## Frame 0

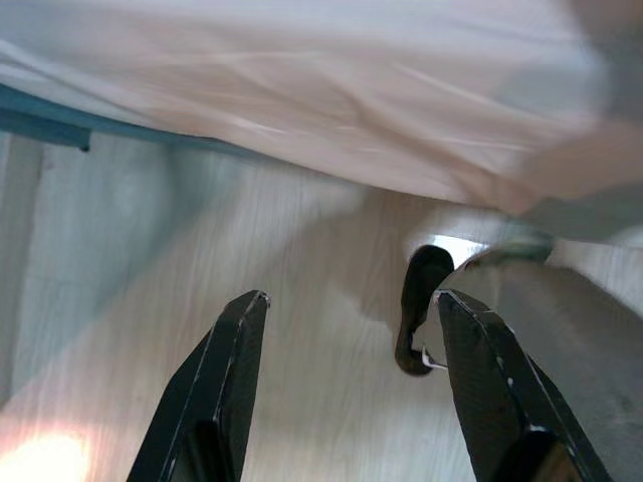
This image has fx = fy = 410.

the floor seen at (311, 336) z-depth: 61cm
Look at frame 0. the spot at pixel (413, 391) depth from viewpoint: 59cm
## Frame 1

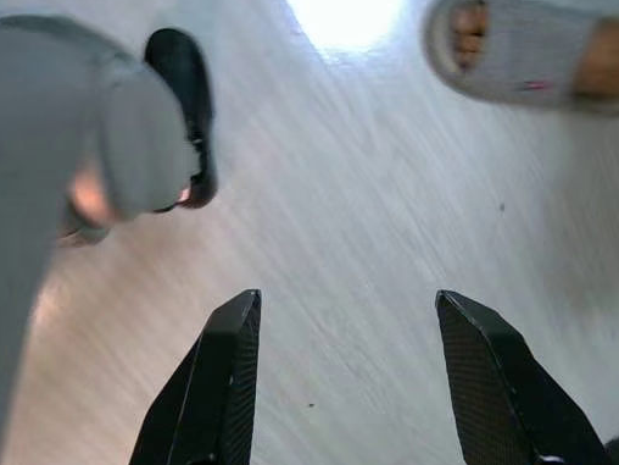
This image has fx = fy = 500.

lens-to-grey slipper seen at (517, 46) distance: 52cm
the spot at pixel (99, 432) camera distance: 69cm
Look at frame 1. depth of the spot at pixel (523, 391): 7cm
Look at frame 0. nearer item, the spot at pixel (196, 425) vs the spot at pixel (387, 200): the spot at pixel (196, 425)
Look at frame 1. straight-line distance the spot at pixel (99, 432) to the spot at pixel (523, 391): 75cm
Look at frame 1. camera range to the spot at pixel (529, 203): 62cm
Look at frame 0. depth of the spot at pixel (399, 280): 59cm
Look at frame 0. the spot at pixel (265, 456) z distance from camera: 62cm
